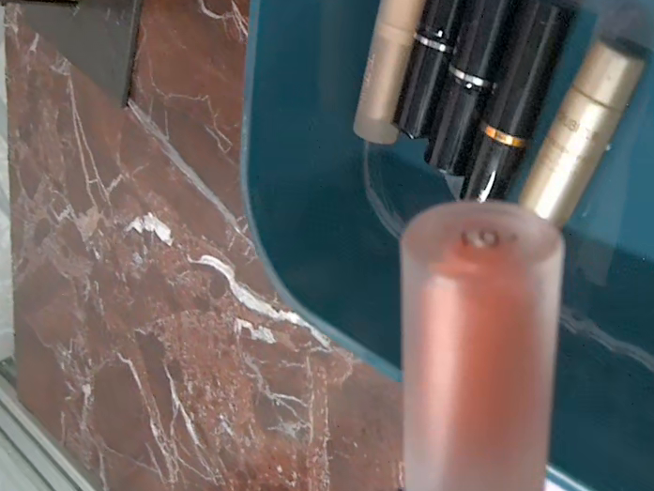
how far is the surface at [133, 431] from the surface at [486, 94] in real life
Straight line: 401mm.
Measure the straight-line distance from the surface at [17, 173] to the surface at [489, 279].
594mm
hey which is further back, the surface at [372, 268] or the surface at [17, 173]
The surface at [17, 173], by depth.
Does the camera see the surface at [489, 279] from a shorter distance than the surface at [645, 312]? Answer yes or no.
yes
Distance of the surface at [24, 76] from the lens?
It's 552mm away.
What is the depth value of the surface at [133, 431]?
About 531mm.
what's the real distance the surface at [645, 312] to the surface at [372, 268]
Looks like 111mm.
the depth at the surface at [486, 94]?
Estimated at 229mm.
